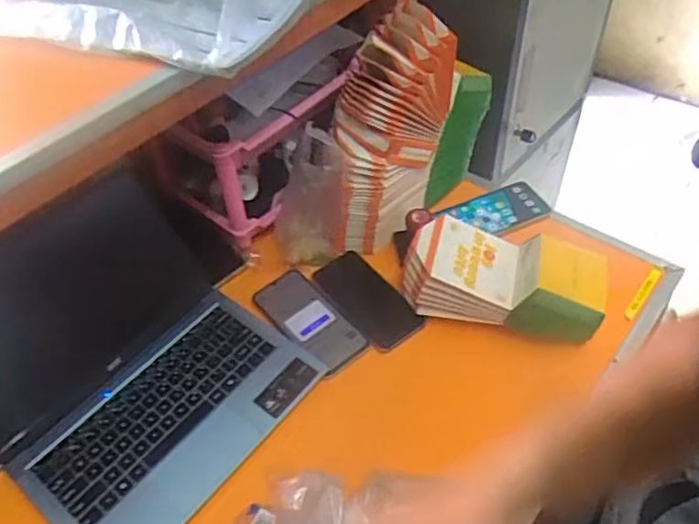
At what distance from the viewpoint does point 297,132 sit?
0.843 m

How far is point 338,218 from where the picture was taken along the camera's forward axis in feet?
2.696

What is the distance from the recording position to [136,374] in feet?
2.460

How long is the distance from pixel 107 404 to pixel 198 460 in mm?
138

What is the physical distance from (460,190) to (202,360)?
1.563 ft

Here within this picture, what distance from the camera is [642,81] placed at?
94.76 inches

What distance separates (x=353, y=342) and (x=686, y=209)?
176.7 cm

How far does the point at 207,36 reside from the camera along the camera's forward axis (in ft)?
1.993

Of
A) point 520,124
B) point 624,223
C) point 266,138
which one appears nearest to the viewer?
point 266,138

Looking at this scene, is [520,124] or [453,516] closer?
[453,516]

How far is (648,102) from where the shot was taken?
2.428m

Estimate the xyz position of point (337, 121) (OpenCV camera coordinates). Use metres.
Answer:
(-0.015, -0.181, 0.782)

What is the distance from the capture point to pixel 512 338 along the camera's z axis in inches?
31.51

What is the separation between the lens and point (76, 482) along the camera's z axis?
65.7 cm

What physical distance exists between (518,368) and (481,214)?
9.04 inches

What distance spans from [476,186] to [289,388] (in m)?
0.464

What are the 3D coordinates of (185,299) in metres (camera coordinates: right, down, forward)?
(-0.226, 0.051, 0.835)

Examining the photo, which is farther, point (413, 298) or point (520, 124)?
point (520, 124)

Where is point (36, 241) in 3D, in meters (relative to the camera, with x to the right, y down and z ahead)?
(-0.383, -0.025, 0.741)

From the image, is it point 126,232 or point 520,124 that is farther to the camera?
point 520,124

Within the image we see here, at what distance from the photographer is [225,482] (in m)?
0.671

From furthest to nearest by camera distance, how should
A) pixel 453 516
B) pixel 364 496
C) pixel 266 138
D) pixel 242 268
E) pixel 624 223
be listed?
pixel 624 223 → pixel 242 268 → pixel 266 138 → pixel 364 496 → pixel 453 516

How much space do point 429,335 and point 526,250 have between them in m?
0.164
